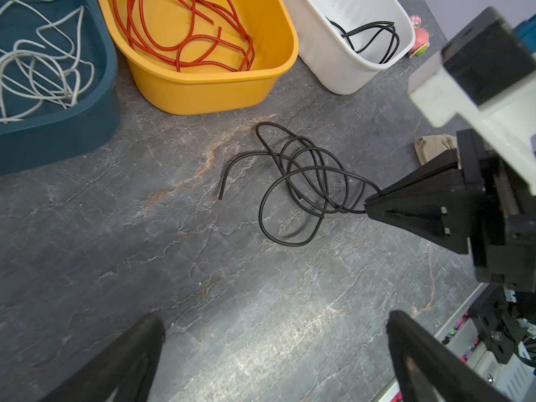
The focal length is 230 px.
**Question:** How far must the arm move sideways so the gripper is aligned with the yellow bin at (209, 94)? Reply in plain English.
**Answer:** Best guess: 5.1 centimetres left.

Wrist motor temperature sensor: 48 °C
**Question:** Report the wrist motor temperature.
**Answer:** 48 °C

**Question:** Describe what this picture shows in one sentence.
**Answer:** A black robotic gripper is at a coiled black cable on a grey stone-patterned surface, with a teal bin of white cables, a yellow bin of red cables and a white bin of black cables behind it.

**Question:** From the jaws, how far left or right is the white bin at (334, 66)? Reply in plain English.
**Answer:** Maybe 8.3 centimetres right.

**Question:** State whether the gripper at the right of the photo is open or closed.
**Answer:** Closed, or nearly so

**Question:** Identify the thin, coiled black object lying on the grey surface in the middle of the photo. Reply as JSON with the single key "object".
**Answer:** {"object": "black cable"}

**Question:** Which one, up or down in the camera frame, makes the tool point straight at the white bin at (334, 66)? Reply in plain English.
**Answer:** Up, in the camera frame.

